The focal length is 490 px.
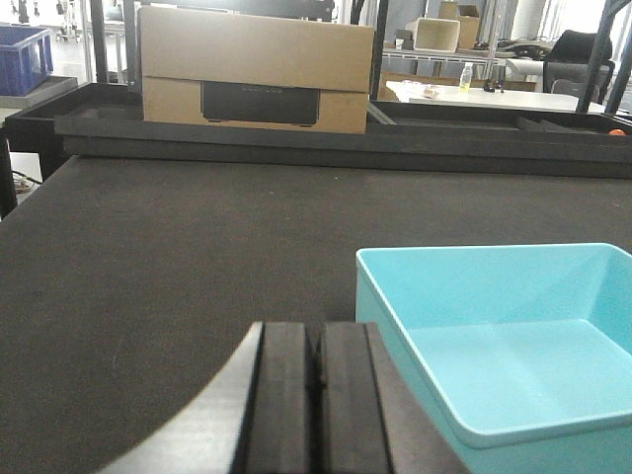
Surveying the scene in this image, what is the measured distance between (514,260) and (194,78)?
0.708 metres

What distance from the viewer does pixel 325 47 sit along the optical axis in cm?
100.4

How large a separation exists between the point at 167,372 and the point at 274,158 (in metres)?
0.650

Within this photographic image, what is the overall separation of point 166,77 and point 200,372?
26.95 inches

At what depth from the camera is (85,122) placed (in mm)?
966

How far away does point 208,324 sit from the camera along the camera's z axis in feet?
1.729

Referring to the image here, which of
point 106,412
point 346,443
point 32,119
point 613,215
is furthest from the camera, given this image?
point 32,119

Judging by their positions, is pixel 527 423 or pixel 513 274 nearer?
pixel 527 423

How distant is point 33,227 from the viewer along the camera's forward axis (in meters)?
0.706

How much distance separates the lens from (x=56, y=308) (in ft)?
1.746

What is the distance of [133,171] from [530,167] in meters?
0.870

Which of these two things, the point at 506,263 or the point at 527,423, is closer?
the point at 527,423

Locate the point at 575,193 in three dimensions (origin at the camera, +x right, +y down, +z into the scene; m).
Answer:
(0.572, -0.048, 1.046)

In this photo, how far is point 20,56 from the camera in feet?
4.729

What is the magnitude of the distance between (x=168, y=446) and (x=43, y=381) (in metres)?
0.428

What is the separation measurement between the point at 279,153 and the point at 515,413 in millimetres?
715

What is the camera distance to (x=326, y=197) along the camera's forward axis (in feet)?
2.972

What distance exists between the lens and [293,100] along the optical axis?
1.029 metres

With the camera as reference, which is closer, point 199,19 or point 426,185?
point 199,19

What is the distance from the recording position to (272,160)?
1045mm

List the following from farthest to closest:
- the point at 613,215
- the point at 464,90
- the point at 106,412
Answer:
the point at 464,90 > the point at 613,215 > the point at 106,412

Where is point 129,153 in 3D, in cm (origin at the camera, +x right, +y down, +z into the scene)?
(-35.6, -12.7, 100.0)

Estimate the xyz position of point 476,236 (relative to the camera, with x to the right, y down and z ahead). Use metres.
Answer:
(0.279, 0.034, 0.802)
